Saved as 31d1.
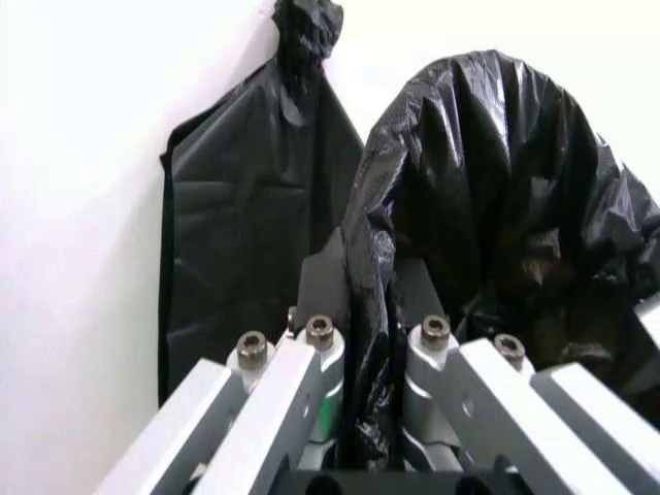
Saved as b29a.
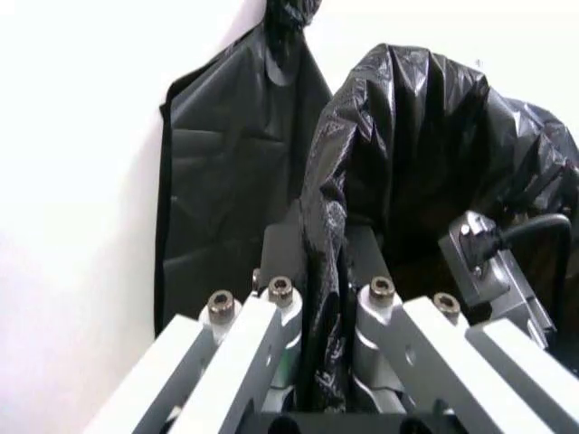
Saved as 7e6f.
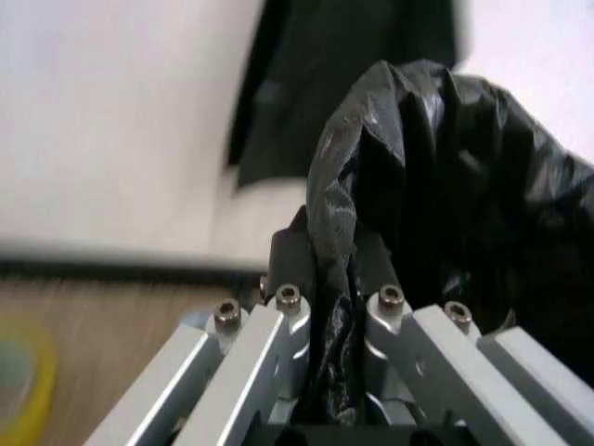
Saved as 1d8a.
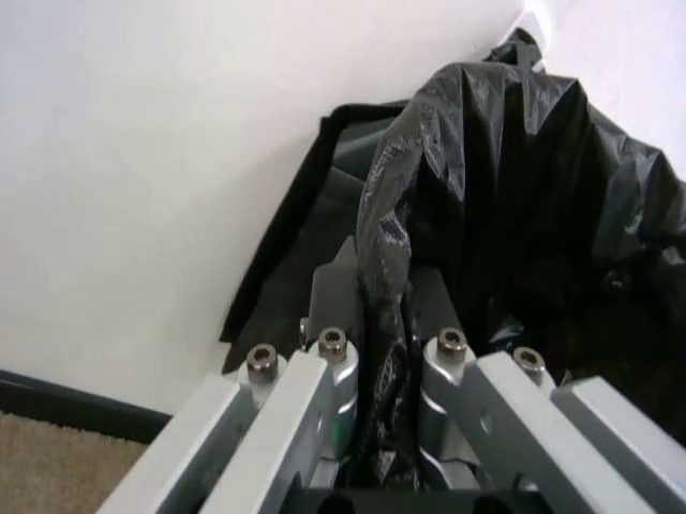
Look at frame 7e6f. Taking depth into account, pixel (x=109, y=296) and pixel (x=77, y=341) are 0.058 meters apart.
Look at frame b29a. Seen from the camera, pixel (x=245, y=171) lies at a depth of 0.413 meters.
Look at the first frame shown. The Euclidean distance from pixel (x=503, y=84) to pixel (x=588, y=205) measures 0.076 meters.
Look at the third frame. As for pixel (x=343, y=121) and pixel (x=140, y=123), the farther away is pixel (x=140, y=123).
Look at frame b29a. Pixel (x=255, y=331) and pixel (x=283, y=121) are 0.378 meters apart.
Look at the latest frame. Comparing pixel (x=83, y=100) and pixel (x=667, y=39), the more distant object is pixel (x=667, y=39).
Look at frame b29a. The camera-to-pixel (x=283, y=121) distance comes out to 0.430 meters.
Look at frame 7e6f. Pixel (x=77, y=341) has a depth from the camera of 0.410 meters.
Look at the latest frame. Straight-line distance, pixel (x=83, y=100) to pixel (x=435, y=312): 0.343 meters.
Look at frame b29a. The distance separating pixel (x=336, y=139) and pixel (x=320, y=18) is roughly 0.383 meters.
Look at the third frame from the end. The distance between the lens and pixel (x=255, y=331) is 0.075 meters.
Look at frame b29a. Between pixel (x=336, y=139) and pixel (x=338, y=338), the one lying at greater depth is pixel (x=336, y=139).
